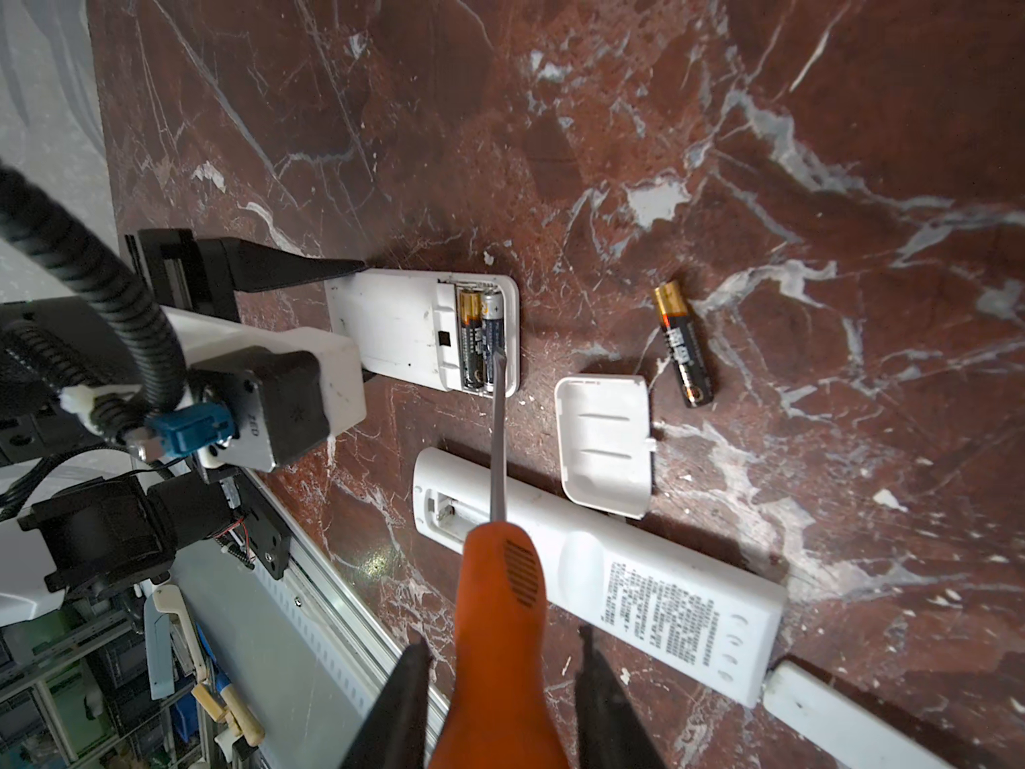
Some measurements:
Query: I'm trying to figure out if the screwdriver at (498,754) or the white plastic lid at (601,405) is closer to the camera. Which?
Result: The screwdriver.
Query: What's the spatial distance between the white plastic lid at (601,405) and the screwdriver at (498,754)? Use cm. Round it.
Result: 14 cm.
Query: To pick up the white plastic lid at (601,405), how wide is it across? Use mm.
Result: 42 mm.
